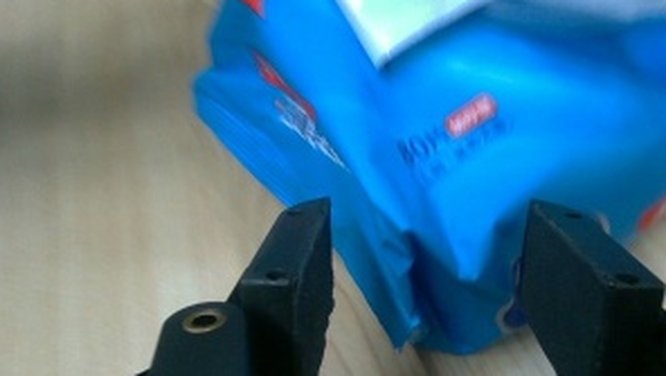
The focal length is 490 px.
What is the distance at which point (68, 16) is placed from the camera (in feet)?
0.992

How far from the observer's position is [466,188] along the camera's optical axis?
100 millimetres

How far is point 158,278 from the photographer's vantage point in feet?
0.565

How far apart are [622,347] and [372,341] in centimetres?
8.5

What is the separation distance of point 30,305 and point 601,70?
0.191 meters

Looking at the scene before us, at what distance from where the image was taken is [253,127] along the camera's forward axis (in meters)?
0.157

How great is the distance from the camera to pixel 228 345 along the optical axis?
6.5cm

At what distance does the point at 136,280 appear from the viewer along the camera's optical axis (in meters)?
0.173

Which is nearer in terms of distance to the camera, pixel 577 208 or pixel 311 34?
pixel 577 208

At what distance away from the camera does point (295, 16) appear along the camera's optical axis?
0.135 metres

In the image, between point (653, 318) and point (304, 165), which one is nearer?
point (653, 318)

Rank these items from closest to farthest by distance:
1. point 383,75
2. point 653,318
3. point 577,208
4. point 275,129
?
point 653,318
point 577,208
point 383,75
point 275,129

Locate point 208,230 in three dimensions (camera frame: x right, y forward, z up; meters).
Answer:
(-0.045, 0.182, -0.016)

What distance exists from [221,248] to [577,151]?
124mm

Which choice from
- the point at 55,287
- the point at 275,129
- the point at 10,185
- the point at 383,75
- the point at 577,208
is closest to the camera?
the point at 577,208

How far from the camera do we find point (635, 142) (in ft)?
0.329

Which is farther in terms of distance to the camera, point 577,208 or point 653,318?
point 577,208

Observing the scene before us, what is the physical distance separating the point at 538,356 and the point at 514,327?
15 mm

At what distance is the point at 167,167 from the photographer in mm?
207

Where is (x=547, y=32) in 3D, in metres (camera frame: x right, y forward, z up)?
(0.052, 0.116, 0.038)

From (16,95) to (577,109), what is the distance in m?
0.259

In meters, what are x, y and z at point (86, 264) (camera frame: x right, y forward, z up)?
(-0.087, 0.182, -0.028)

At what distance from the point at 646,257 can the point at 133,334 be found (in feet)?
0.539
